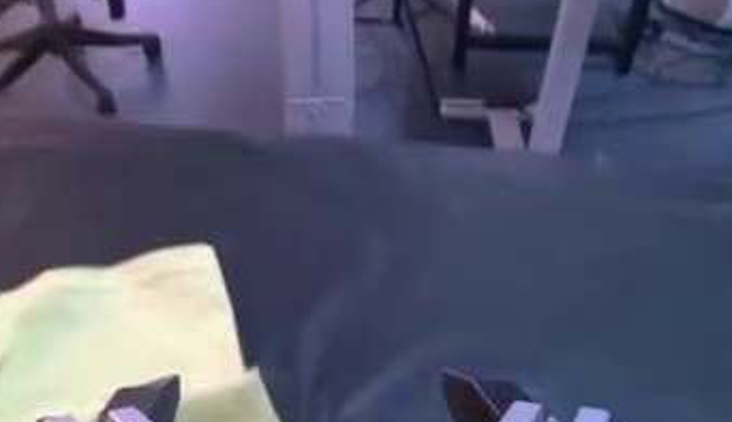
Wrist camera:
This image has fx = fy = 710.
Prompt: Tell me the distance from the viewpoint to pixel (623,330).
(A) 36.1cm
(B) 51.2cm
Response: A

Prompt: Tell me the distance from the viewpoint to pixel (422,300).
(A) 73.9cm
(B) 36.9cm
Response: B

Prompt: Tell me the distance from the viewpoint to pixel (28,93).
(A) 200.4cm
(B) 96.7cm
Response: A

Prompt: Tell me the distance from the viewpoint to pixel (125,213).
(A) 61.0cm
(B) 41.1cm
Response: B

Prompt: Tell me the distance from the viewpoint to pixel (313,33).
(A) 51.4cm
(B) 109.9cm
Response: B

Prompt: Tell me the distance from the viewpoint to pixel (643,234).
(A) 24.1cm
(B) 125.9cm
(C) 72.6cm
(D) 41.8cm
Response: D

